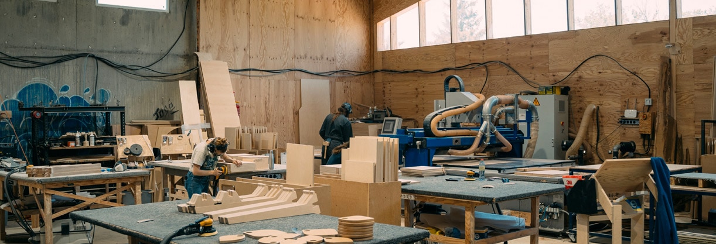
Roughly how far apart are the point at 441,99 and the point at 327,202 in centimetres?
670

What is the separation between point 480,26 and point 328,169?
605 centimetres

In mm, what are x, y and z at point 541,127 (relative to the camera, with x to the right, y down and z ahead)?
(2642, 85, 9031)

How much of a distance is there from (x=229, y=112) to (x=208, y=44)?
126 cm

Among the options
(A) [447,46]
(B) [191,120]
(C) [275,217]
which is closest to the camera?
(C) [275,217]

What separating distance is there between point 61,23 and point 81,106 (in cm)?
120

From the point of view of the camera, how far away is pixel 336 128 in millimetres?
8359

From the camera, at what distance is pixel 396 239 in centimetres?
300

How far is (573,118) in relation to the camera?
9.29 metres

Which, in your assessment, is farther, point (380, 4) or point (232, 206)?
point (380, 4)

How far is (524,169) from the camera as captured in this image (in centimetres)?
642

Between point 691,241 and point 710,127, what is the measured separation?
132 inches

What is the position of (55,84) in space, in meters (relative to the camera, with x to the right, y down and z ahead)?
(-4.21, -0.52, 8.73)

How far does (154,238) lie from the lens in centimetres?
308

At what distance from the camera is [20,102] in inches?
324

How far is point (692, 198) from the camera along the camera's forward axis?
285 inches

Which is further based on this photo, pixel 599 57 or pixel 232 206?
pixel 599 57

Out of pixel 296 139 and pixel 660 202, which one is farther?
pixel 296 139

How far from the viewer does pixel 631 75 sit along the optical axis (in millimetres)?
8703

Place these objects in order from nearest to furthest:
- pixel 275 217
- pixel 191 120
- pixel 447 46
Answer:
pixel 275 217 → pixel 191 120 → pixel 447 46

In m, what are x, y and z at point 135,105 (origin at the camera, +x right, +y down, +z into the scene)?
(-3.34, -0.25, 9.38)

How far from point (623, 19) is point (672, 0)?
2.30ft

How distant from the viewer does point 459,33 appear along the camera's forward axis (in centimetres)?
1068
